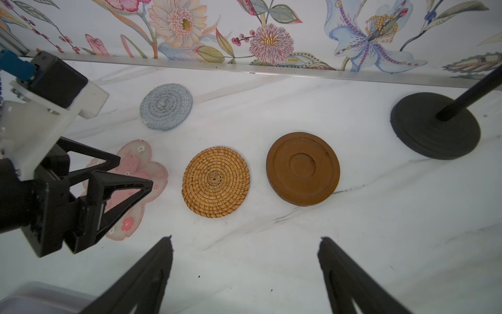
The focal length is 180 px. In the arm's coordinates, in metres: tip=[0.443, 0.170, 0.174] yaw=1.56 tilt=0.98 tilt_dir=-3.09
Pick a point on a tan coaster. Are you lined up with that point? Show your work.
Tan coaster: pixel (216, 181)
Where the gripper would land if it went straight down: (256, 254)
Offset right in the picture: about -0.061 m
Offset up in the picture: about 0.092 m
Picture right, in the arm's axes = (cos(yaw), sin(yaw)) = (cos(1.56), sin(1.56)) = (0.011, 1.000)
Picture up, in the arm's axes = (-sin(yaw), cos(yaw)) = (-1.000, 0.011)
Move = offset right * picture right + offset up * picture up = -0.061 * (0.011, 1.000) + 0.092 * (-1.000, 0.011) = (-0.093, -0.060) m
Goal = tip + move = (0.443, 0.170) + (-0.093, -0.060) = (0.350, 0.110) m
Length of the move = sqrt((-0.093)^2 + (-0.060)^2) = 0.111 m
Lined up (within 0.02 m)? 0.111 >= 0.02, so no
